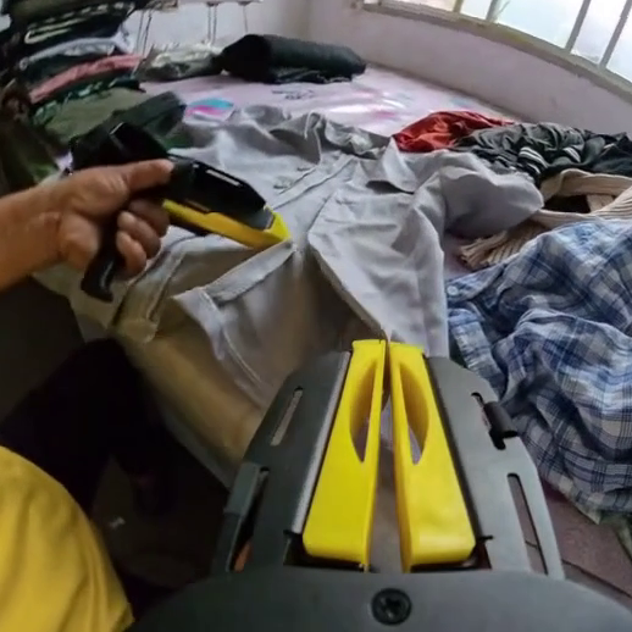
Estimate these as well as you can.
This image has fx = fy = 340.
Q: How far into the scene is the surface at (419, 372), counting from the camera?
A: 3.9 in
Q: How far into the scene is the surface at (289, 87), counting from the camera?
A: 43.6 in
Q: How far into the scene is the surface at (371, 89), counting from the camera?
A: 49.2 in
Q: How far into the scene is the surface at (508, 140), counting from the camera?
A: 26.5 in
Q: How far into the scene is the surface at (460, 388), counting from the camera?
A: 3.5 in
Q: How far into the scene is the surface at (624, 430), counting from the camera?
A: 6.7 in
